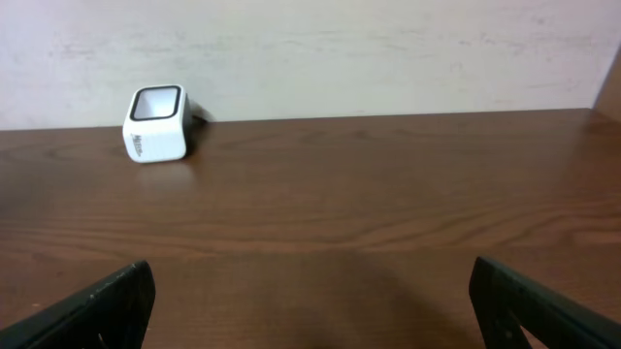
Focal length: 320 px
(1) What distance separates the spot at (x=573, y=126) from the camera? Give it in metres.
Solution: About 0.547 metres
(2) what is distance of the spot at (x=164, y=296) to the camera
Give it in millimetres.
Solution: About 283 millimetres
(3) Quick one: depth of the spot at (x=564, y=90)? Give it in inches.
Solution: About 23.3 inches
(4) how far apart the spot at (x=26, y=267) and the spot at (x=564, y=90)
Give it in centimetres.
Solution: About 86.0 centimetres
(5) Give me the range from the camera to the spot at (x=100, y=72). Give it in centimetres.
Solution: About 56.8 centimetres
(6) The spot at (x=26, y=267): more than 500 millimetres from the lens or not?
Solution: No
